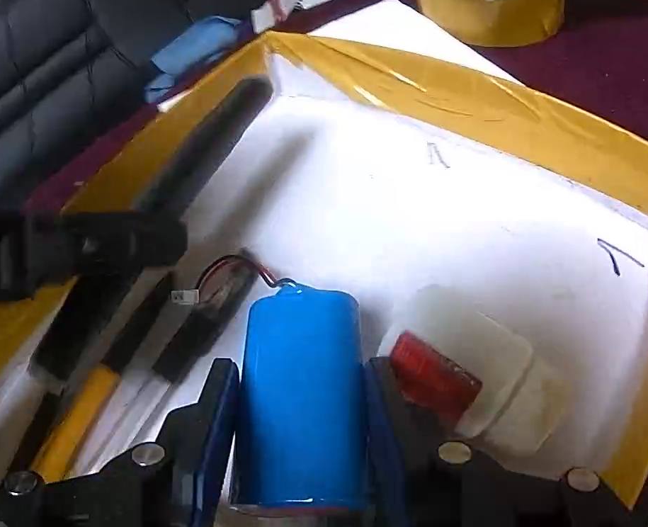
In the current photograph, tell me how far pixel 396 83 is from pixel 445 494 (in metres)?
0.178

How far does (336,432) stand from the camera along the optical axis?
9.9cm

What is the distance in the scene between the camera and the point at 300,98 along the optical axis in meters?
0.227

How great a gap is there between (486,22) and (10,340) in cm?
31.7

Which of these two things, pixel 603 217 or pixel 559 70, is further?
pixel 559 70

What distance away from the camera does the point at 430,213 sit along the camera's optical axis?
0.175 metres

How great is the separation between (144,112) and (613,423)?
1.055 feet

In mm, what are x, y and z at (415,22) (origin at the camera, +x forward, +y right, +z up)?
(253, 62, 159)

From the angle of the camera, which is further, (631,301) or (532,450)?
(631,301)

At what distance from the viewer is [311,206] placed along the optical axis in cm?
18.9

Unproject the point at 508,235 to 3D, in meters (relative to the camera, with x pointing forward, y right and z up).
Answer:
(0.162, 0.073, 0.011)

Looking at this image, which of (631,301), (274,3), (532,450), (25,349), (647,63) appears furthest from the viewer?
(274,3)

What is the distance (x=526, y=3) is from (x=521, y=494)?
261 mm

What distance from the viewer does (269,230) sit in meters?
0.187

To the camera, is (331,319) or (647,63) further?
(647,63)

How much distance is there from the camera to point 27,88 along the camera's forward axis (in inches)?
29.51

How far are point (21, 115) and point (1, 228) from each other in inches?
39.29

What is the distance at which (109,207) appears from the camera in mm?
184

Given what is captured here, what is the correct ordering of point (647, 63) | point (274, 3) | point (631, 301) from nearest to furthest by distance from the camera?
point (631, 301) < point (647, 63) < point (274, 3)

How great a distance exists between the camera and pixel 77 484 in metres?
0.063

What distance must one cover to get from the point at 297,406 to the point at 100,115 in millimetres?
964

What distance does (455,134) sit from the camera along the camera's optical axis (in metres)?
0.191

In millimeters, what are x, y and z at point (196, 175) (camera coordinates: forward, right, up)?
(155, -47, 33)
